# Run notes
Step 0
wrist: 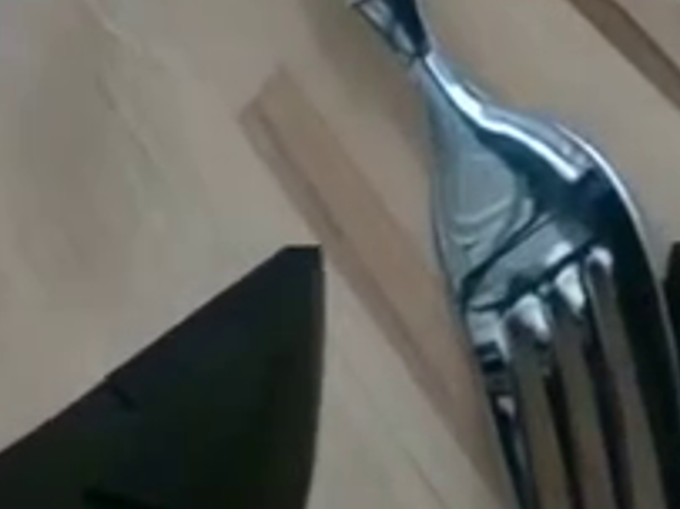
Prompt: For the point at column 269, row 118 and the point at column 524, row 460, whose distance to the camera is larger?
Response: point at column 269, row 118

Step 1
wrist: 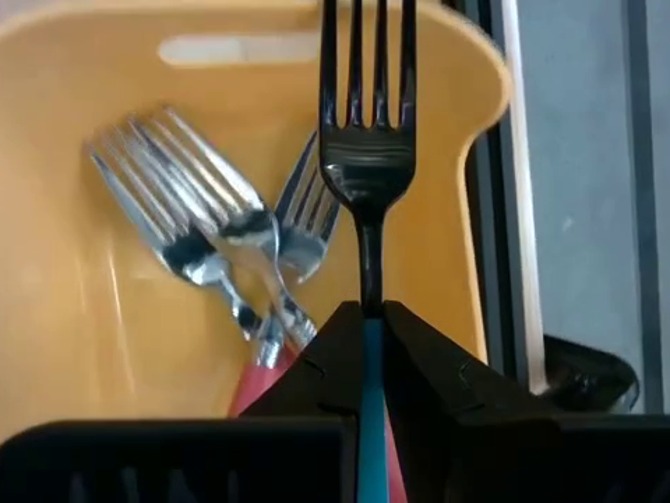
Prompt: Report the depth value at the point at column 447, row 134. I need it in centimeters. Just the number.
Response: 15.2

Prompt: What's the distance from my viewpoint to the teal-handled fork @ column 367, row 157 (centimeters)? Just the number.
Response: 10.3

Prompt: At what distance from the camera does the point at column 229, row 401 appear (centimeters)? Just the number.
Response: 17.7

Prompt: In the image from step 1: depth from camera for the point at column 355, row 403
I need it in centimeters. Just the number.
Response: 6.3

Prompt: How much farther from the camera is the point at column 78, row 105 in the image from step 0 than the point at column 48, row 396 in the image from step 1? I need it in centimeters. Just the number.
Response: 4.4

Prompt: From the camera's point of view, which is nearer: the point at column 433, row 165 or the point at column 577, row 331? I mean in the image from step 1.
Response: point at column 433, row 165

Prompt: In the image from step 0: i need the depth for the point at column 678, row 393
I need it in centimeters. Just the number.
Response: 11.0

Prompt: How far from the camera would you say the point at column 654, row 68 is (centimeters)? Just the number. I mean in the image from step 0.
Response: 11.4

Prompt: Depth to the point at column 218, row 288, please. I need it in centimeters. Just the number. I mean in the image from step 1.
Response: 17.7

